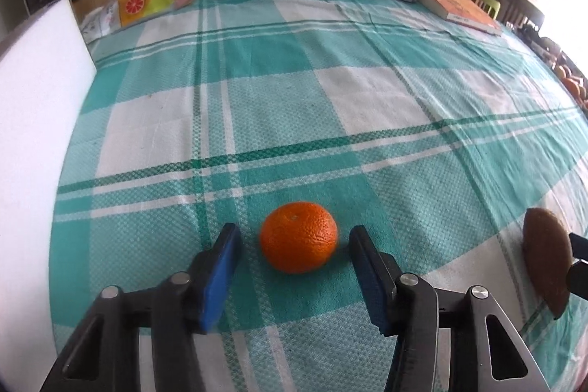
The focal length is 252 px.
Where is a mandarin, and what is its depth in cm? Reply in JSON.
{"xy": [298, 237], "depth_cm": 9.9}
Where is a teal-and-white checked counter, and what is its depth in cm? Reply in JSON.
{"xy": [371, 100], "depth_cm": 18.5}
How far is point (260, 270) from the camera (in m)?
0.114
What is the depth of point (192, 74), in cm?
19.2
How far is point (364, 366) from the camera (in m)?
0.089
